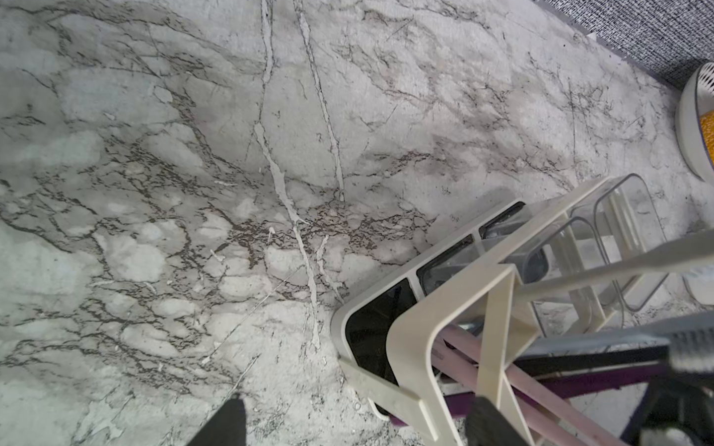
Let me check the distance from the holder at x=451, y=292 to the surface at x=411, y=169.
0.141m
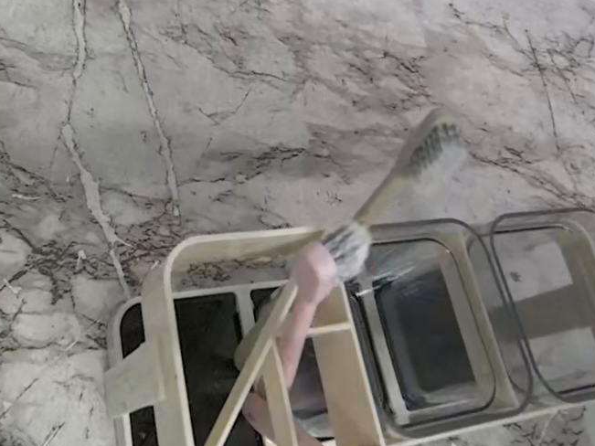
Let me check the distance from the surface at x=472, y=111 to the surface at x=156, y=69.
0.235m
